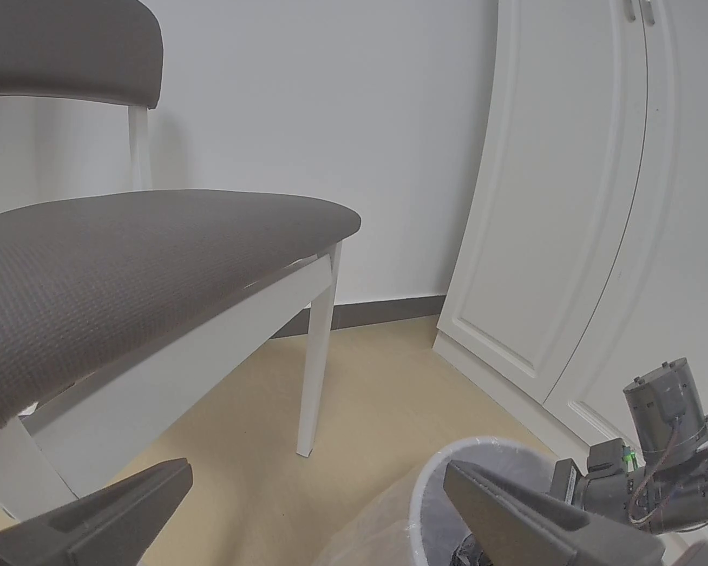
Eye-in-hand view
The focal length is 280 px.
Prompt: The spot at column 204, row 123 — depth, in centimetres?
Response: 53.6 cm.

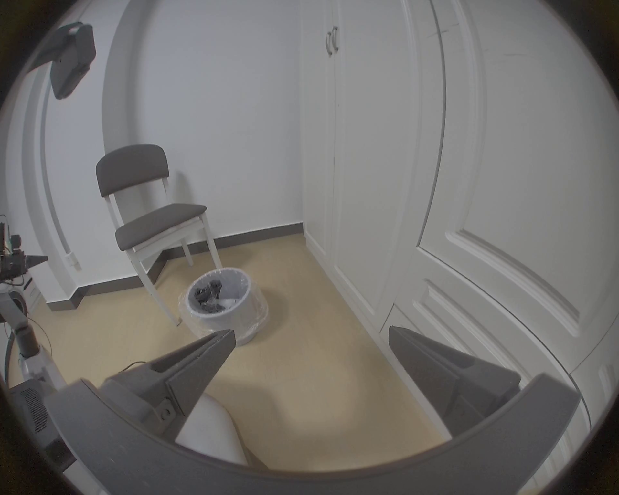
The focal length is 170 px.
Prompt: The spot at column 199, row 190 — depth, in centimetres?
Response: 93.6 cm.

